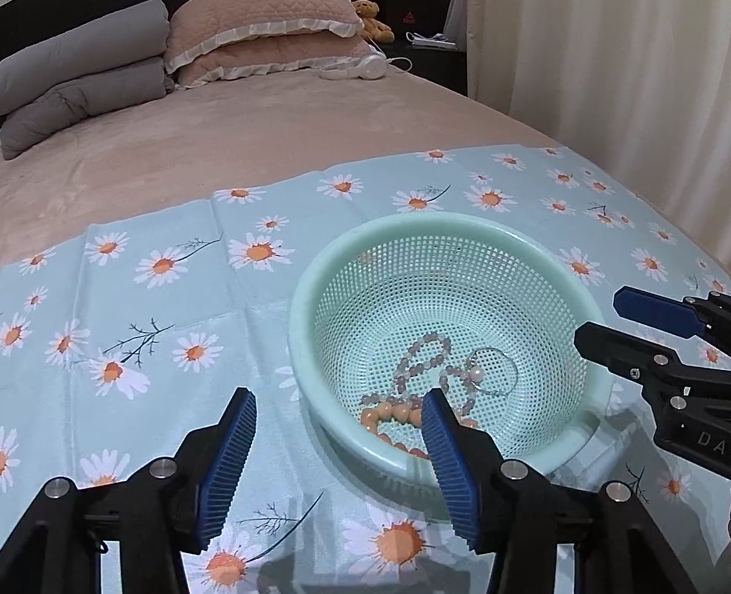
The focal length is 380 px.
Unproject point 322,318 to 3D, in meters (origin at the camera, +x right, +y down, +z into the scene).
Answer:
(-0.028, 0.014, 0.247)

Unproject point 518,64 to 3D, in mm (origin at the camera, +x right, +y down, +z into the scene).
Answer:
(616, -904, 1181)

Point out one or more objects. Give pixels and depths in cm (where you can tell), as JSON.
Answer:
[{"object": "pearl", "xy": [475, 374], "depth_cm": 27.6}, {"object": "mint green mesh basket", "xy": [445, 232]}, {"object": "daisy cloth", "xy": [93, 333], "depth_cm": 27.2}, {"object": "pale pink-grey bead bracelet", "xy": [421, 360]}, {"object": "orange bead bracelet", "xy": [387, 415]}]

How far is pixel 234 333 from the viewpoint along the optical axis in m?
0.29

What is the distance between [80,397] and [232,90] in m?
0.93

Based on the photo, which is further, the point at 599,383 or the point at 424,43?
the point at 424,43

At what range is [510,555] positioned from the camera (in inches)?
2.06

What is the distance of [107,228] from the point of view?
0.39m

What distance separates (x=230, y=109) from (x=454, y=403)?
787 millimetres

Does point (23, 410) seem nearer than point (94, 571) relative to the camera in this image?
No

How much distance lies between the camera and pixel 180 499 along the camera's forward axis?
0.214ft

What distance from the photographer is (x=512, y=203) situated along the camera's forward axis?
0.46 metres

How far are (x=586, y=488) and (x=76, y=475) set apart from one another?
36.6 centimetres

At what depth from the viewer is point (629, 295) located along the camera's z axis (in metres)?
0.18

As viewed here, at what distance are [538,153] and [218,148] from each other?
57.8 centimetres

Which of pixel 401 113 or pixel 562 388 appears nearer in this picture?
pixel 562 388

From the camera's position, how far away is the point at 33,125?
2.265ft

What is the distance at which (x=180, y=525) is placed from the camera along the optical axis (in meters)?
0.06
